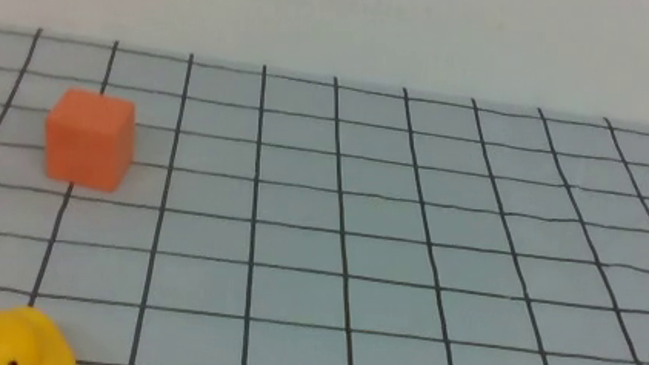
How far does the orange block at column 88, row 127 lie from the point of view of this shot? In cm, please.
47.9

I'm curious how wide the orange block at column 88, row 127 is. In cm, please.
4.7

